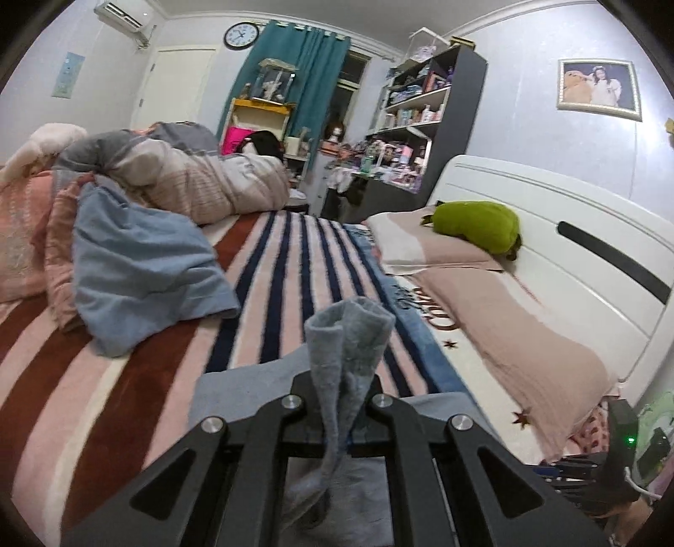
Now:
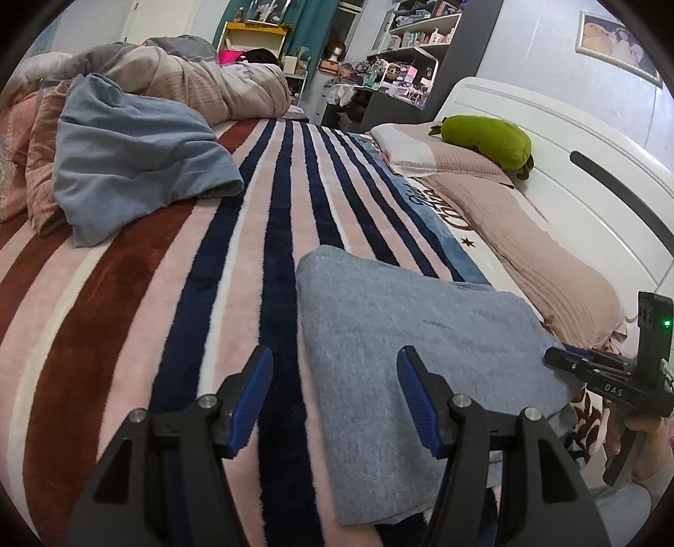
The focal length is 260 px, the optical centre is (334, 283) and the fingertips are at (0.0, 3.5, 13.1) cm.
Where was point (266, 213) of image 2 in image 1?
[259, 338]
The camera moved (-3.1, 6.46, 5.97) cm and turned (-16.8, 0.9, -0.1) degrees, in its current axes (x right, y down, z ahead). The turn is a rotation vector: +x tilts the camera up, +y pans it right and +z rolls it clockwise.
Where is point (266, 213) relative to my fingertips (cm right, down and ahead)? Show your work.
In image 1: (259, 338)
Lens distortion: too large to triangulate
Depth by eye ≈ 33.5 cm
Right of the camera ≈ -9.2 cm
Down from the camera ≈ -9.6 cm
Offset = (right, down, depth) − fingertips = (-9.2, -9.6, 33.5) − (0.0, 3.5, 13.1) = (-9.2, -13.1, 20.4) cm
Between the fingers? no
